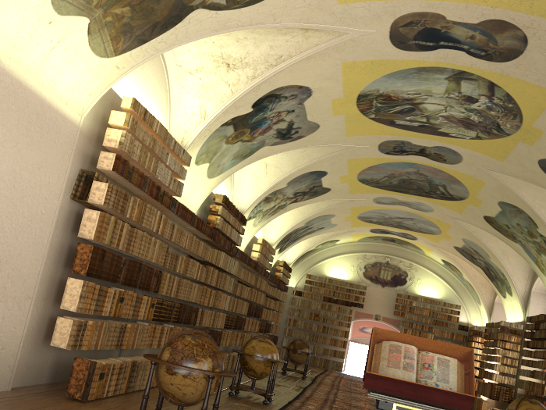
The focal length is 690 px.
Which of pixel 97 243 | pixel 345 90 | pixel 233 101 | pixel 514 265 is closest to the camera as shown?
pixel 97 243

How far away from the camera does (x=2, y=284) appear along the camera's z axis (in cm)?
919

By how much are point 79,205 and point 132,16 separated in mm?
3297

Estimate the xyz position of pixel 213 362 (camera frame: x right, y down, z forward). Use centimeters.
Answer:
(-78, 205, 902)

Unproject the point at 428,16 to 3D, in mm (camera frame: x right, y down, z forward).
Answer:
(2715, -3301, 12128)

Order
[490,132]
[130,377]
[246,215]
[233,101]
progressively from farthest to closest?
[246,215] > [490,132] > [233,101] > [130,377]

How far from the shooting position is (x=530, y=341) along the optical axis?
23.2 metres

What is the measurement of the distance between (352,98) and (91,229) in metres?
7.92

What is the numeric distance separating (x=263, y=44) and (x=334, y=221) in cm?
1966

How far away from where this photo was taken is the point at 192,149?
1538 centimetres

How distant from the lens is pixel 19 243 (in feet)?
30.9

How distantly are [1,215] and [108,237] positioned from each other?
7.79 ft

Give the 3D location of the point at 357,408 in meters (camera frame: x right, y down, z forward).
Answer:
(2.30, 5.52, 19.12)

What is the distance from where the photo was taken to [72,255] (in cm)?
1139

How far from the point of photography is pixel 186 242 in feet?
51.5

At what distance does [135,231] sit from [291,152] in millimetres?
9602

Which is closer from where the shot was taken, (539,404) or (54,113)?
(54,113)

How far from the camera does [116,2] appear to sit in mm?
9362

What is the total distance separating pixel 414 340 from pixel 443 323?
30.1 meters

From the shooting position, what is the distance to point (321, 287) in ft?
130

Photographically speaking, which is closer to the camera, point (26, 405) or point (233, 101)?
point (26, 405)

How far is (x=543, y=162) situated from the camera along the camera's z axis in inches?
678
